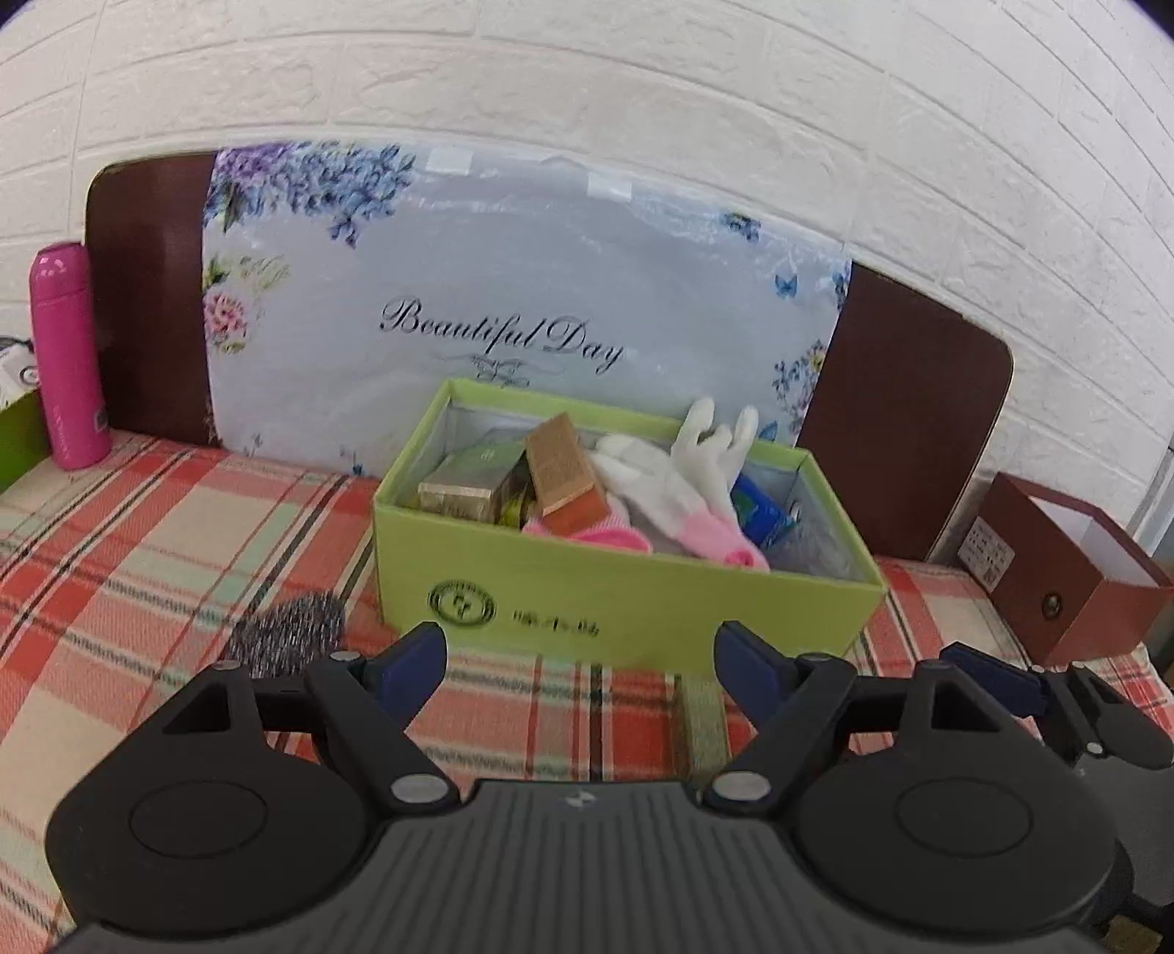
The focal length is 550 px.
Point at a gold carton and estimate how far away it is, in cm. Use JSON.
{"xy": [566, 474], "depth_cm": 28.8}
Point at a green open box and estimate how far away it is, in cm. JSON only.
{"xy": [624, 595], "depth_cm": 26.8}
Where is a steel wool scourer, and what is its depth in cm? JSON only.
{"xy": [290, 635], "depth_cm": 22.6}
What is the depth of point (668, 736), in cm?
27.0
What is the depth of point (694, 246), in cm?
33.6
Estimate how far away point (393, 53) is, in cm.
27.1
